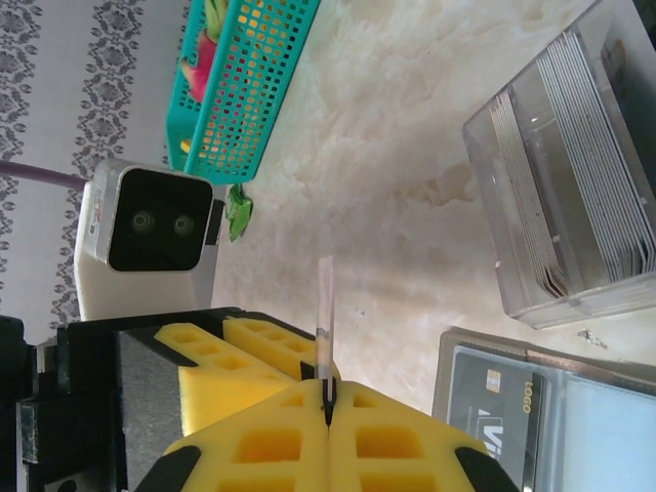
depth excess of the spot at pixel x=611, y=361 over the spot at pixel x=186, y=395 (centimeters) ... 7.0
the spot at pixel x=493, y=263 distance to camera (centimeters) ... 24.0
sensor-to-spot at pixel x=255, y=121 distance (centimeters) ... 53.6
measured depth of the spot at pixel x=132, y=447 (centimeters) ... 13.1
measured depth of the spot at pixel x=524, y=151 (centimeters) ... 17.0
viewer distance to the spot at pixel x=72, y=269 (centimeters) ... 65.1
